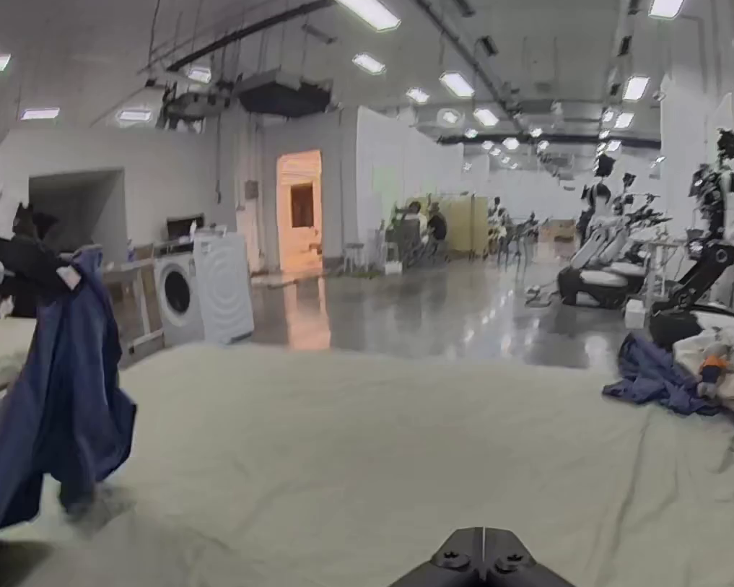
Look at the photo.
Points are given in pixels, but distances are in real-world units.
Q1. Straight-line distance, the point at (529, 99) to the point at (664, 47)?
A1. 9.7 feet

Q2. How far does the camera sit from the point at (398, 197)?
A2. 25.7 feet

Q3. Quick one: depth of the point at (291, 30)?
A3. 22.1 feet

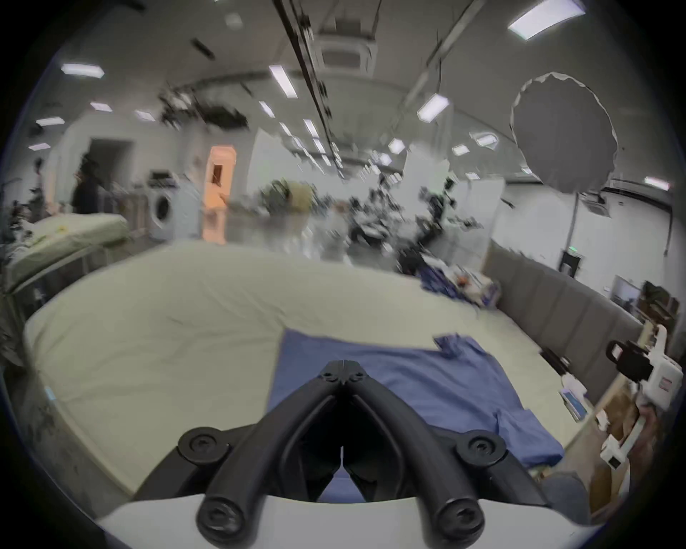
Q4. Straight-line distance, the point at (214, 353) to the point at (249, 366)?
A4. 0.3 feet

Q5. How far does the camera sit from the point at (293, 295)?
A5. 2.1 feet

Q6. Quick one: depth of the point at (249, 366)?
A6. 1.1 feet

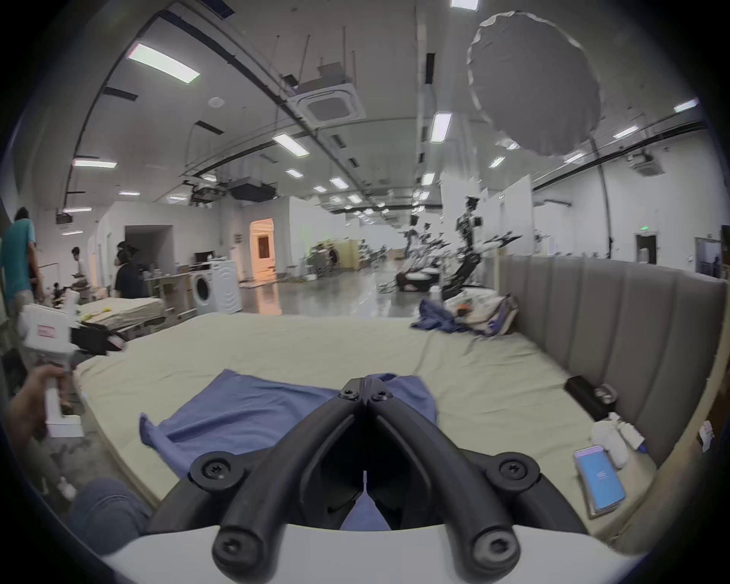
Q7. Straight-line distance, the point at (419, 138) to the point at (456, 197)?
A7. 6.8 feet

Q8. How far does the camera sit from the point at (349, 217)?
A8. 25.5 feet

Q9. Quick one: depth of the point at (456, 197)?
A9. 18.0 feet

